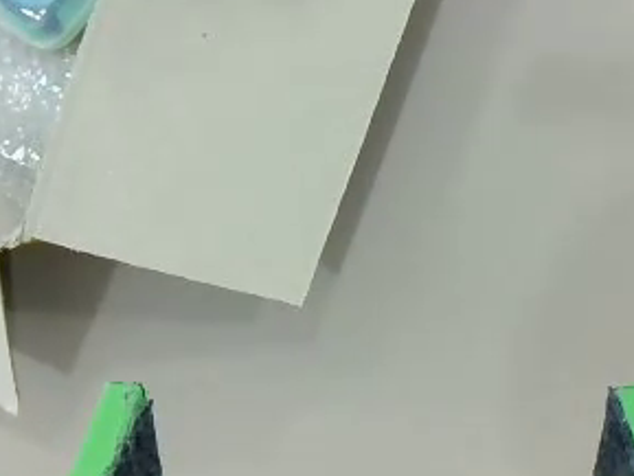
Distance of point (341,319) from the lens (inches)? Return JSON.
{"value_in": 15.8}
Distance to point (510,277) exceeds distance to point (128,97) by how much (inches)? Return JSON.
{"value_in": 2.8}
how much further back is point (420,444) compared to point (200,183)
Measure in inches. Return JSON.
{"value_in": 2.7}
what is distance of point (431,299) to the camera
Measure in inches. Return JSON.
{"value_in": 15.5}
Is point (398,303) more distant from the camera than 23 in? Return JSON.
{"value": false}
Estimate the distance that separates point (341,319) and point (398,303). Measure in inches. Return JSON.
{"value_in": 1.2}
